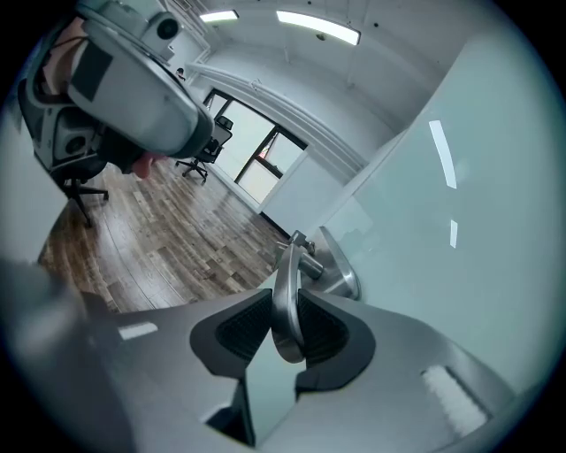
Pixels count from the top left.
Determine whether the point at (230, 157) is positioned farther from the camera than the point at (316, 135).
Yep.
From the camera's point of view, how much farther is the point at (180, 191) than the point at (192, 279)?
0.64 meters.
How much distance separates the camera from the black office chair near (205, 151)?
2.10 meters.
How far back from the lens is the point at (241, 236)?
1.87 meters.
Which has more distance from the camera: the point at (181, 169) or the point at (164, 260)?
The point at (181, 169).
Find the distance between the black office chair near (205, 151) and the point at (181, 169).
0.55 meters.
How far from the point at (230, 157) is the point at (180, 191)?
1.81 meters.
